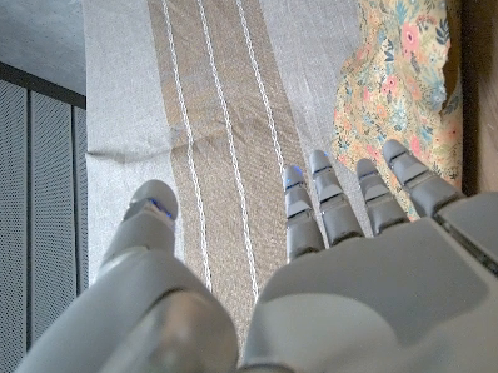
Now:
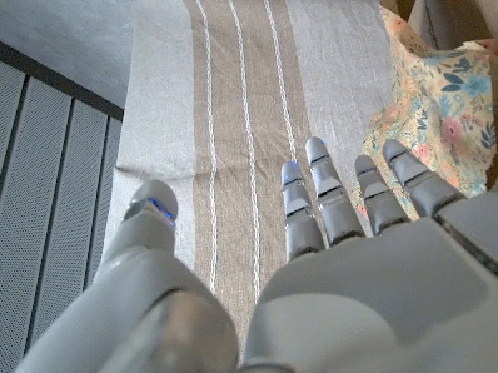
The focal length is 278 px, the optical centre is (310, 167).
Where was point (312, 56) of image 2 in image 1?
[277, 11]
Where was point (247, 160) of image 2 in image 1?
[223, 127]
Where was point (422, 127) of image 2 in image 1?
[389, 58]
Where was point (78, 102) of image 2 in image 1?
[34, 93]
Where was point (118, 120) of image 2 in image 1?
[83, 109]
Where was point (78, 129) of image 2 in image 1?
[40, 124]
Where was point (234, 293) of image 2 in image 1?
[227, 257]
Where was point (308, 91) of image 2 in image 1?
[277, 48]
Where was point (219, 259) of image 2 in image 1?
[208, 227]
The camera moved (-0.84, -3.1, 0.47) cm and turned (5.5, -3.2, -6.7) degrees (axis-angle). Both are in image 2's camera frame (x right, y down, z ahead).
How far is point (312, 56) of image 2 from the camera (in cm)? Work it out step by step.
Match in image 1: (277, 11)
Lens distortion: small, but non-square pixels can throw off triangulation
Depth by eye ≈ 74.1 cm
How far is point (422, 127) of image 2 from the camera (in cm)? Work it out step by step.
Match in image 1: (389, 58)
Lens distortion: small, but non-square pixels can throw off triangulation
Depth by eye ≈ 33.7 cm
